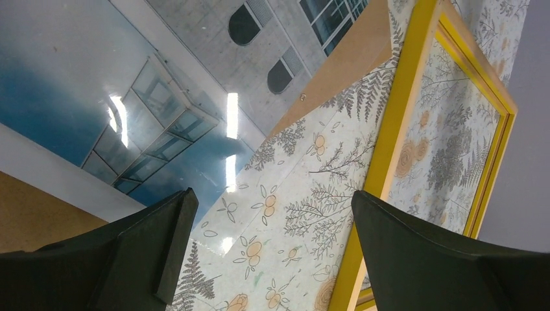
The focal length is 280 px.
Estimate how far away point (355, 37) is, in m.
0.210
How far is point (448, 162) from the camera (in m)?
0.413
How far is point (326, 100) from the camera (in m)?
0.206
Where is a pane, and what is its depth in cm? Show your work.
Pixel: (96, 166)
Edges: (87, 159), (115, 178)
Size in the image = sqrt((115 - 87)^2 + (178 - 159)^2) = 34 px
Physical size ≈ 1.4 cm
Depth = focal length * physical size / size in the image = 280 * 1.4 / 34 = 11.5 cm
